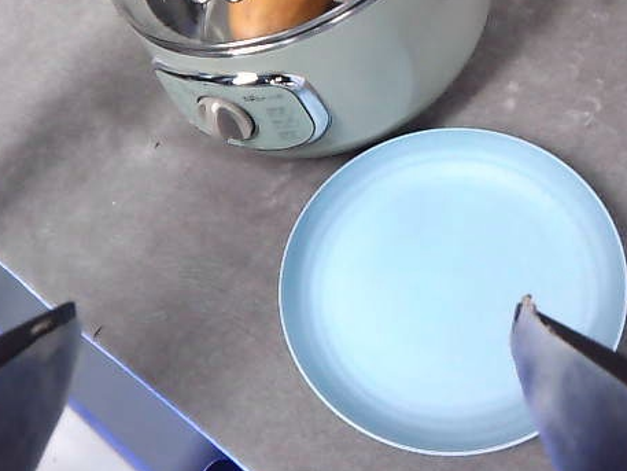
1. How far is point (143, 168) to point (575, 169) (centimeters)? Number only.
32.7
2. How far is point (209, 323) to point (449, 91) (centimeters)? Number only.
23.8
3. How far is point (277, 94) to point (526, 448) (centimeters)? Number only.
23.8
4. Estimate depth: point (449, 91). (in centimeters) Number only.
44.5
5. When you look at this picture and think about how far things are from the camera, which would you say is nearer, point (24, 72) or point (143, 168)?
point (143, 168)
6. Depth reading at point (575, 169) (centimeters)? Number only.
39.3
7. Please report the distance between the lens and point (526, 448). (in centimeters) Number only.
34.1
8. Camera-to-point (209, 323) range (centimeters)? Number only.
43.2
